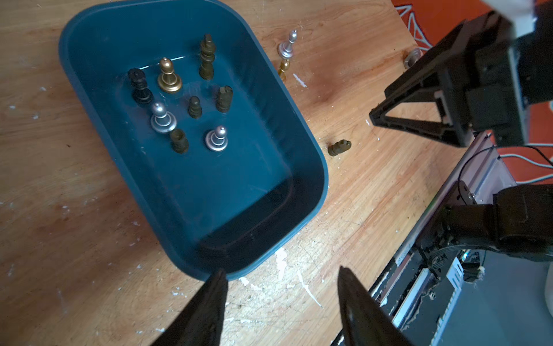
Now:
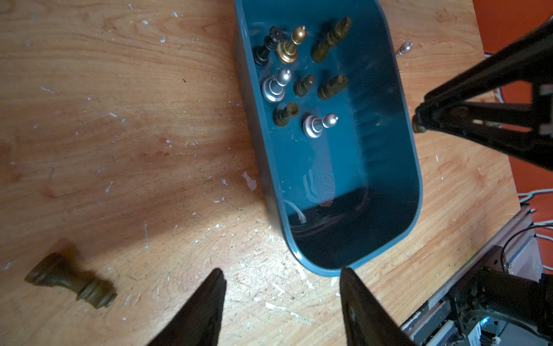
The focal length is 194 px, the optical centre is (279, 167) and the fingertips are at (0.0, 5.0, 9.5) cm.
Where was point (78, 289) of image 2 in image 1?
out of view
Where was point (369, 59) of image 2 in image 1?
[249, 61]
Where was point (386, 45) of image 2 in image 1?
[254, 45]
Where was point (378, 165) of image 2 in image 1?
[292, 152]
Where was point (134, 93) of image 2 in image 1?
[16, 175]
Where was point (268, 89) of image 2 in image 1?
[155, 124]
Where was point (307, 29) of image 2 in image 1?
[177, 57]
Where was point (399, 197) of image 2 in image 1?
[312, 175]
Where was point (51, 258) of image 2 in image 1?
out of view
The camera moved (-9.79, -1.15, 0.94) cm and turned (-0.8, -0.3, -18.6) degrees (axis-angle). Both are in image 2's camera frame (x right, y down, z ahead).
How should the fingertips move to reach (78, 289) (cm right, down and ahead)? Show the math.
Same point in image 1: out of view, so can't triangulate
Estimated depth ≈ 12.9 cm
Right of the camera ≈ -13.5 cm
Down from the camera ≈ 7.6 cm
Offset = (right, down, depth) − fingertips = (-13.5, 7.6, 12.9) − (0.0, 5.0, 9.5) = (-13.5, 2.6, 3.4) cm
Would closing now pinch that exact spot? no
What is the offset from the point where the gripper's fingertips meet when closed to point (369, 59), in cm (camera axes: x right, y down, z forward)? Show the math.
Same point in image 1: (249, 61)
Lens distortion: small
With the camera's turn undone = (249, 61) rotated by (0.8, 0.3, 18.6) degrees = (286, 54)
Shift in x = 286 − 369 = -83 px
Pixels from centre = 286 − 279 = 7 px
Depth = (focal length × move right − pixels from centre × move ahead) / shift = (194 × (-9.79) − 7 × 0.94) / (-83) = (-1899.26 − 6.58) / (-83) = -1905.84 / (-83) = 23.0 cm
Right of the camera ≈ 10.6 cm
Down from the camera ≈ -12.0 cm
Offset = (right, down, depth) − fingertips = (10.6, -12.0, 23.0) − (0.0, 5.0, 9.5) = (10.6, -17.0, 13.5) cm
Would closing now pinch that exact spot? no
